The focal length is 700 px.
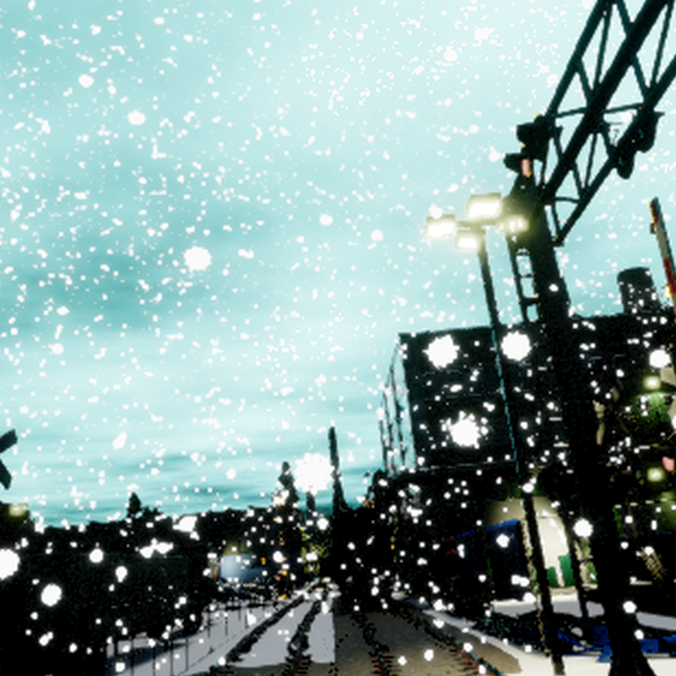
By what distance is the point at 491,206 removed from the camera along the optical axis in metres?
15.9

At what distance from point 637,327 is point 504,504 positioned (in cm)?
1362

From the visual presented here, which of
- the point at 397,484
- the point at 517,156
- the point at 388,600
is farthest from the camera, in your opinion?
the point at 397,484

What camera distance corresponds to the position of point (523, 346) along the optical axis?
2256mm

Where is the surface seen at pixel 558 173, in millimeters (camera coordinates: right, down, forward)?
(3456, -2590, 10792)

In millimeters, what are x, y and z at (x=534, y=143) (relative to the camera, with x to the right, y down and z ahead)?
(3021, -3007, 10552)

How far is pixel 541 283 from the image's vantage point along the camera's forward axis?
13029 mm

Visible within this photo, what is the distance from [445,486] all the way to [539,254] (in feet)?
92.9

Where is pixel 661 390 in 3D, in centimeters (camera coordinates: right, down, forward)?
(1891, 292, 4116)

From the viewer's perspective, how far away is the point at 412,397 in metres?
41.0

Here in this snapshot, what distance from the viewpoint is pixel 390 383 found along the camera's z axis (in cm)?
5287

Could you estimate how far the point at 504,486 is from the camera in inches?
1561

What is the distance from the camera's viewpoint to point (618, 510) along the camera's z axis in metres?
32.9

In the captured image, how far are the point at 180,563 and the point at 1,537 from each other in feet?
82.0

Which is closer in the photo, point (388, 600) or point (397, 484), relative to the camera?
point (388, 600)

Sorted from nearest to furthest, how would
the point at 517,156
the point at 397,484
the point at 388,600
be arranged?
the point at 517,156, the point at 388,600, the point at 397,484

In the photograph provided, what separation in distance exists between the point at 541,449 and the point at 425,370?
7853 mm

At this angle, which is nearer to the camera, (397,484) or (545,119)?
(545,119)

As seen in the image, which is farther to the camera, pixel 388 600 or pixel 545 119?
pixel 388 600

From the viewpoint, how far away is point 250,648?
24.5m

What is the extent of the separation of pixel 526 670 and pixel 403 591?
4484cm

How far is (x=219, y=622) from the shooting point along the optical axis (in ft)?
159

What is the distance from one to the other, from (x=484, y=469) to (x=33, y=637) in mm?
24242
